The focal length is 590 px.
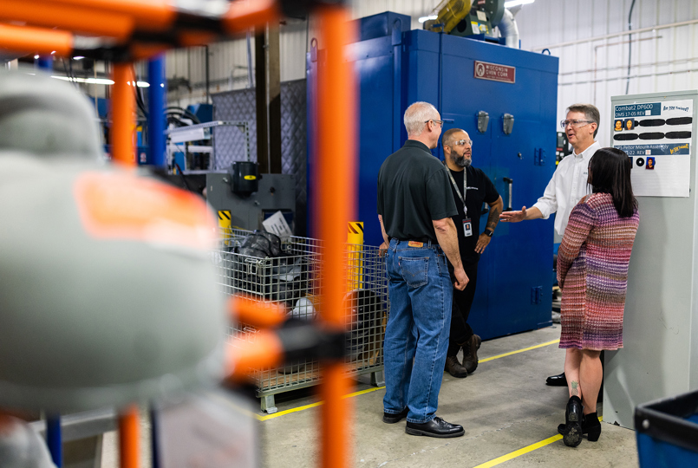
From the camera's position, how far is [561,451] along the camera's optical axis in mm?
3682

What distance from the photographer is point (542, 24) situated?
1448 cm

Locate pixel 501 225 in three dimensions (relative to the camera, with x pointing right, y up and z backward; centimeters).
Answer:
(158, 9, -615)

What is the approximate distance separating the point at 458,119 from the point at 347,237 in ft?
5.20

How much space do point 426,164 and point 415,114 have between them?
393mm

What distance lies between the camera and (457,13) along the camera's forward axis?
595 cm

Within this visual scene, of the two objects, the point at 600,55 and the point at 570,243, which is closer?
the point at 570,243

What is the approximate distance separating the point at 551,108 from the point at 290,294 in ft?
13.2

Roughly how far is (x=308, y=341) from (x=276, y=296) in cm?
333

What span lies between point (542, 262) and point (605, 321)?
10.1 feet

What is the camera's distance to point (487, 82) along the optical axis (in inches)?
237

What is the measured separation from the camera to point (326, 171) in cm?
103

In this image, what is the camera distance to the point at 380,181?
412 cm

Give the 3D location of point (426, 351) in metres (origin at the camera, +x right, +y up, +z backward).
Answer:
(0.49, -0.75, -3.78)

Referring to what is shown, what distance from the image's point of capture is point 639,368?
398 centimetres

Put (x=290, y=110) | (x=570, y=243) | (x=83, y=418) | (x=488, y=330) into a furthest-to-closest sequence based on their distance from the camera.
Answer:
(x=290, y=110), (x=488, y=330), (x=570, y=243), (x=83, y=418)

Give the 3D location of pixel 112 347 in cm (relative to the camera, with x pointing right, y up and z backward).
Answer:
(-28, -13, -70)

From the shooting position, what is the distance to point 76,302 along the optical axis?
0.68 metres

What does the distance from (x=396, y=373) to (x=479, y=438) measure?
0.68 meters

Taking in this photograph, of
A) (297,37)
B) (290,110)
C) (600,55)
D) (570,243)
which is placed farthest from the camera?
(297,37)

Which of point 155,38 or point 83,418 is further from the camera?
point 83,418

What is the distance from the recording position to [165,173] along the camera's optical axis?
1.40 meters

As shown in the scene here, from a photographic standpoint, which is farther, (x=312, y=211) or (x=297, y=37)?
(x=297, y=37)
